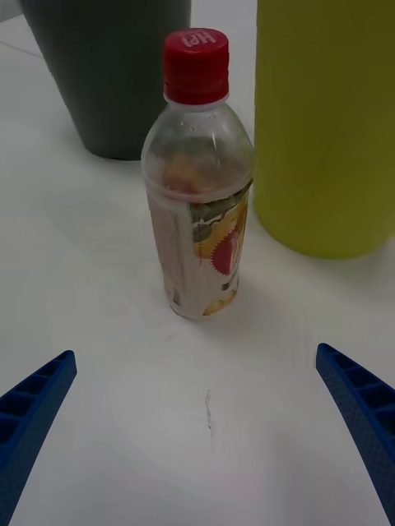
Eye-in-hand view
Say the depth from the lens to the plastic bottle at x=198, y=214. It's 18.1 cm away.
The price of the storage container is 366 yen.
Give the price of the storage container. 366 yen
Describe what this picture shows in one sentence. A small plastic bottle with a red cap stands on a white surface in front of a dark gray container and a yellow-green one, with two blue gripper fingers at the lower edges.
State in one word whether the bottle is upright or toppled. Upright
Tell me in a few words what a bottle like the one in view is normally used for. Holding a drink
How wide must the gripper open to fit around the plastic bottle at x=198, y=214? Looks like 6.3 cm.
